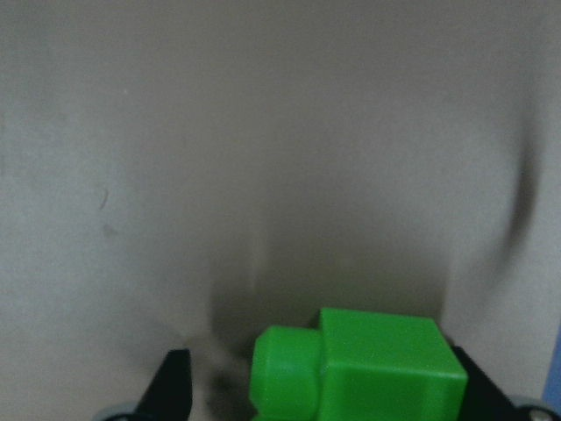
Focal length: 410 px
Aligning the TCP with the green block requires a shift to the right.
